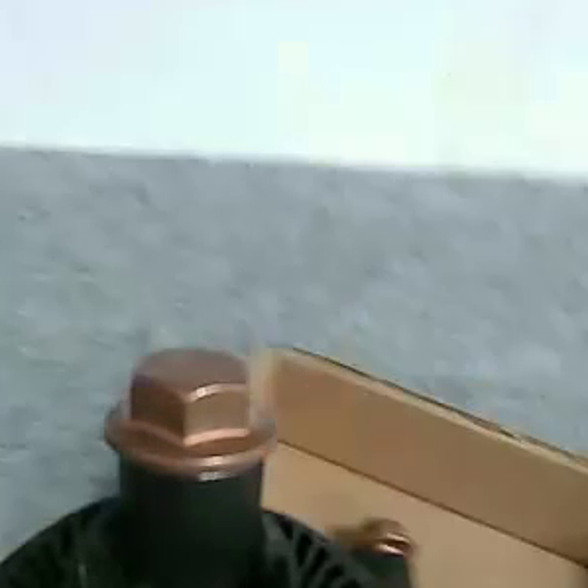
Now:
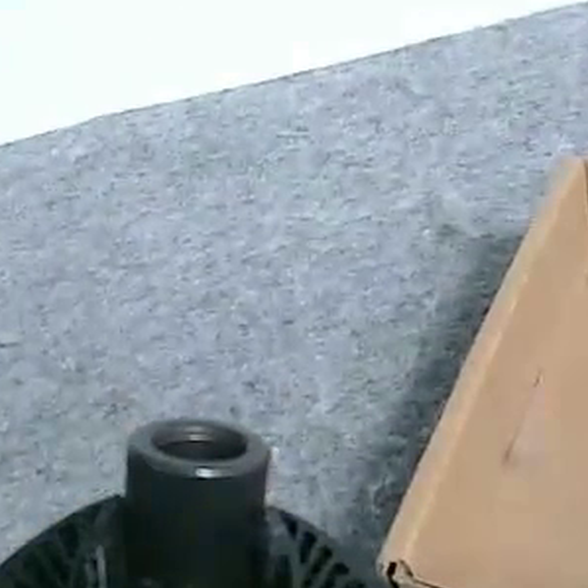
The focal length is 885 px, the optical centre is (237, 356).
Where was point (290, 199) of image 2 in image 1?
[12, 291]
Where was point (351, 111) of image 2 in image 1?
[93, 208]
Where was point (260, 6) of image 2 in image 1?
[24, 78]
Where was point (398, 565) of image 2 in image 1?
out of view
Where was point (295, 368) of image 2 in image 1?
out of view
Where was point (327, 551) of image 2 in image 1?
on the gripper
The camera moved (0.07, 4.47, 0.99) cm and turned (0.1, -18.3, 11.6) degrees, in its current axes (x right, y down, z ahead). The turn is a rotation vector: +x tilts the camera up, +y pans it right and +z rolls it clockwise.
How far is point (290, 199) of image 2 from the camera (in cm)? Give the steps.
Same point in image 1: (12, 291)
Lens distortion: small
Corrected for the turn = (12, 291) rotated by (-0.1, 18.3, -11.6) degrees = (290, 311)
Disparity in y = 311 − 199 = 112 px
Pixels from centre = 311 − 356 = -45 px
Depth = (focal length × move down − pixels from centre × move ahead) / disparity = (885 × 4.47 − (-45) × 0.99) / 112 = (3955.95 − (-44.55)) / 112 = 4000.5 / 112 = 35.7 cm
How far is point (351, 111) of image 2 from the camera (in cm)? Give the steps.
Same point in image 1: (93, 208)
Lens distortion: small
Corrected for the turn = (93, 208) rotated by (-0.1, 18.3, -11.6) degrees = (349, 214)
Disparity in y = 214 − 111 = 103 px
Pixels from centre = 214 − 356 = -142 px
Depth = (focal length × move down − pixels from centre × move ahead) / disparity = (885 × 4.47 − (-142) × 0.99) / 103 = (3955.95 − (-140.58)) / 103 = 4096.53 / 103 = 39.8 cm
